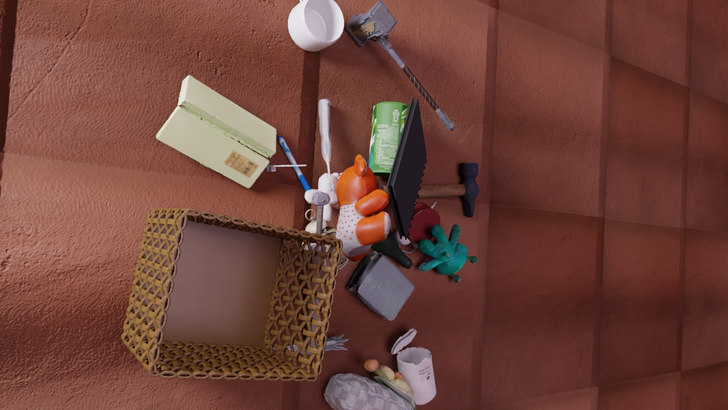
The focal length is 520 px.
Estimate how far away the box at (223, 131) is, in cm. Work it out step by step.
Edges: (174, 109), (269, 161)
Actual size across the view ≈ 18.5 cm
Apparent size = √((269 - 174)² + (161 - 109)²) = 108 px
Depth = focal length · actual size / apparent size = 520 · 18.5 / 108 = 89.1 cm
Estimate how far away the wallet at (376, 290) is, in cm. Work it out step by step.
Edges: (358, 263), (405, 303)
Actual size across the view ≈ 12.7 cm
Apparent size = √((405 - 358)² + (303 - 263)²) = 62 px
Depth = focal length · actual size / apparent size = 520 · 12.7 / 62 = 106.5 cm
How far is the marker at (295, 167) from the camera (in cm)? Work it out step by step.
Edges: (278, 135), (308, 190)
Actual size across the view ≈ 11.8 cm
Apparent size = √((308 - 278)² + (190 - 135)²) = 63 px
Depth = focal length · actual size / apparent size = 520 · 11.8 / 63 = 97.4 cm
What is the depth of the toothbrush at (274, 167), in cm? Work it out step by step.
Edges: (265, 168), (306, 166)
Actual size across the view ≈ 7.0 cm
Apparent size = √((306 - 265)² + (168 - 166)²) = 41 px
Depth = focal length · actual size / apparent size = 520 · 7.0 / 41 = 88.8 cm
